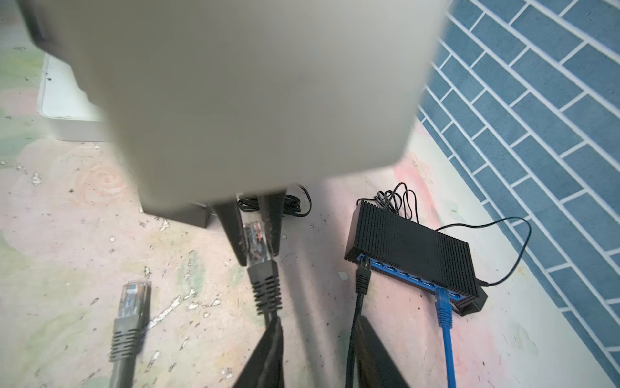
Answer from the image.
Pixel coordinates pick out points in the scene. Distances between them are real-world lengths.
Q: How much is the distance from point <176, 340> to point <521, 152>?
A: About 60.5 cm.
Q: Find out if point <521, 152> is farther than 80 cm from the camera
Reply YES or NO.
A: NO.
Q: Could you estimate how far point <347, 329> is from the camera?
A: About 20.5 cm.
